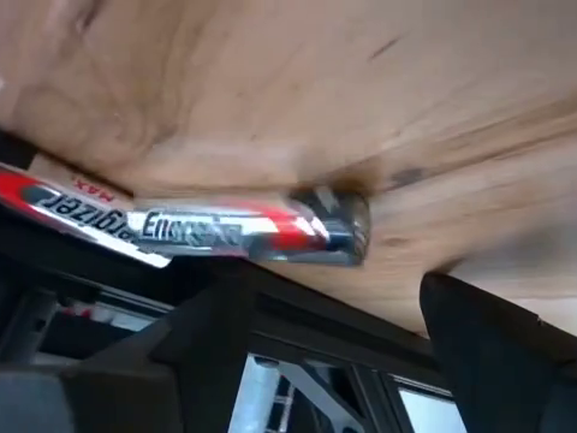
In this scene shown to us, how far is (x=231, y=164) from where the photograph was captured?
0.236 feet

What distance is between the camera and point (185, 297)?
0.382 ft

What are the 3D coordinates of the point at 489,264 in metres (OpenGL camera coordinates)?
(0.046, -0.011, -0.086)

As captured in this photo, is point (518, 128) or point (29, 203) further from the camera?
point (29, 203)

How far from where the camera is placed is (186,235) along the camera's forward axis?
8.9 cm

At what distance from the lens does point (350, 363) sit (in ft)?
0.53

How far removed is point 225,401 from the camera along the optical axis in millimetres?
80

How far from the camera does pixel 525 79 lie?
0.132 feet

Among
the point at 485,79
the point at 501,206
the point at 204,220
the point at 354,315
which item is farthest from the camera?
the point at 354,315

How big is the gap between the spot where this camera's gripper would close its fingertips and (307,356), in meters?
0.05

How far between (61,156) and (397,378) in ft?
0.55

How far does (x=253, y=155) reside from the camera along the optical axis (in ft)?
0.22

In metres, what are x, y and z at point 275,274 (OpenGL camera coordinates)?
(-0.004, -0.020, -0.136)

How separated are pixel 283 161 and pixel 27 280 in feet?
0.21

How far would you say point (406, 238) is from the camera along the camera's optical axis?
84 millimetres

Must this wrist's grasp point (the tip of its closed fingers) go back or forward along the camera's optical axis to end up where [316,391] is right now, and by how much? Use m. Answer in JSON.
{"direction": "forward", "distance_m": 0.044}

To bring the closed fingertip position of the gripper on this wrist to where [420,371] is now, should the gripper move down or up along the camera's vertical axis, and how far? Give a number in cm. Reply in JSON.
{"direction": "down", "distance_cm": 5.7}

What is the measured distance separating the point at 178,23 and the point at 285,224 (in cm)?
4.2

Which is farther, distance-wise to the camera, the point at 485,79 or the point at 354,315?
the point at 354,315

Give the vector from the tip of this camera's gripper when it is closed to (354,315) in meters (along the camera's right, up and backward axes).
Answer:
(0.011, -0.021, -0.050)

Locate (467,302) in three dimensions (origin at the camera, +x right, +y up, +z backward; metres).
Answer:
(0.038, -0.018, -0.081)

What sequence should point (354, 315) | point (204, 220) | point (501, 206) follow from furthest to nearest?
point (354, 315)
point (204, 220)
point (501, 206)

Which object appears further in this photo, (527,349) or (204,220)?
(204,220)

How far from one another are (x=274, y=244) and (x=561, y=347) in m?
0.05

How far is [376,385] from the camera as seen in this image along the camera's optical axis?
169 mm
